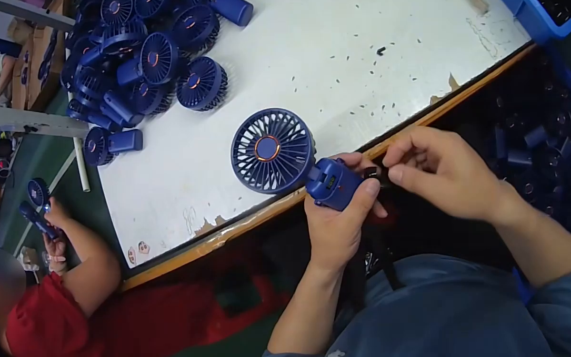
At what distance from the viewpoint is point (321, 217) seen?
309 mm

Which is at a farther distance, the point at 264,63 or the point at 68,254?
the point at 68,254

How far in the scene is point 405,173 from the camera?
0.886 ft

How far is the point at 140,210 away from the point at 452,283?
0.590 meters

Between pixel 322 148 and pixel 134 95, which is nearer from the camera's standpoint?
pixel 322 148

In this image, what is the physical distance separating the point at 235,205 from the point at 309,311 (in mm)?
198

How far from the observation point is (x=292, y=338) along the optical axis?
0.379 meters

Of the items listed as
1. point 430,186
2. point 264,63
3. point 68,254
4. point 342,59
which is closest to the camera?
point 430,186

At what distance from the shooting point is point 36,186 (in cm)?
65.1

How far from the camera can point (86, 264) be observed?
0.532m

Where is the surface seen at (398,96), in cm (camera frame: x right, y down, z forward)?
(15.0, -10.4, 35.6)

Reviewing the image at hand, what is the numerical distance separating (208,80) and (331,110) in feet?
0.638

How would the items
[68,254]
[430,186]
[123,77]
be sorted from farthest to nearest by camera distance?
1. [68,254]
2. [123,77]
3. [430,186]

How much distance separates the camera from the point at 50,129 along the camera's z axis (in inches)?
21.30

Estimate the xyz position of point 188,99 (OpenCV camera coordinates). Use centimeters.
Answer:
(-15.6, -12.5, 44.2)

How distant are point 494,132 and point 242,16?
65.2cm

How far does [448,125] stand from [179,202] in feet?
2.013

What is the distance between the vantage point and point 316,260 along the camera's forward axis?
1.083ft

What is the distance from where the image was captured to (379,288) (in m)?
0.449

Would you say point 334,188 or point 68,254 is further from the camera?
point 68,254

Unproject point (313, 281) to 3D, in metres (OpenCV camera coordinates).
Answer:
(0.034, 0.125, 0.341)

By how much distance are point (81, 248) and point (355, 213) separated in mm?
691

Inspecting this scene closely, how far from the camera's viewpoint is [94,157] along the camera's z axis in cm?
56.6
